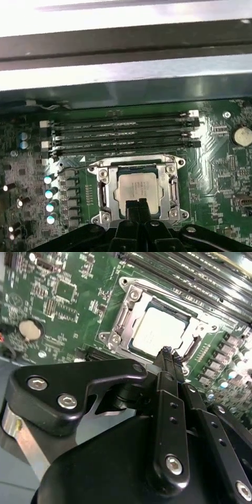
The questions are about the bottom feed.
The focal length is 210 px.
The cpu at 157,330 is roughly 1.7 in across.
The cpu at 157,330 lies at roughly 7.7 in from the camera.
